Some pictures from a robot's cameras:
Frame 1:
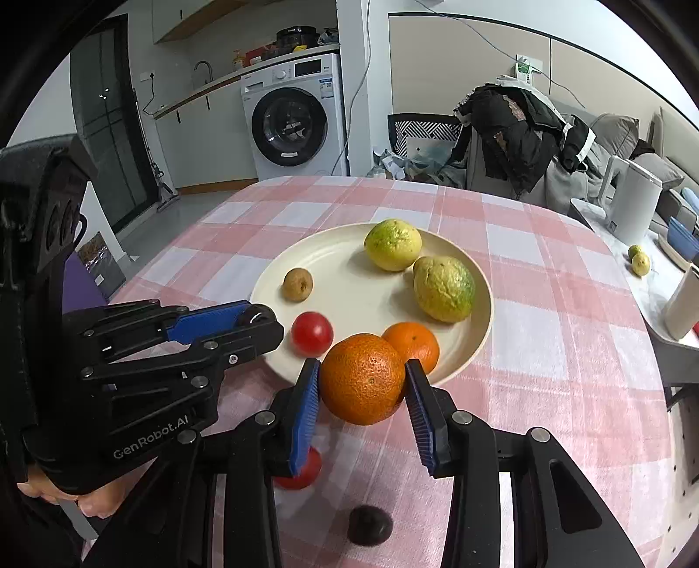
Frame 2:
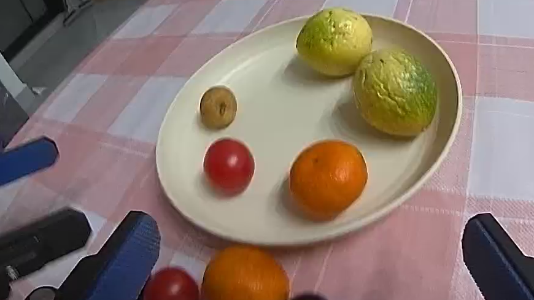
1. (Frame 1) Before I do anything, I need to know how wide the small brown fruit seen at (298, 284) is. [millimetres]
26 mm
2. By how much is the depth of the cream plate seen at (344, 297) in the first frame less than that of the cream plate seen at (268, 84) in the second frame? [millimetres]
52 mm
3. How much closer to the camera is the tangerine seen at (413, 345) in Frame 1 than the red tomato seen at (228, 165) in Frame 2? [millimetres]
45 mm
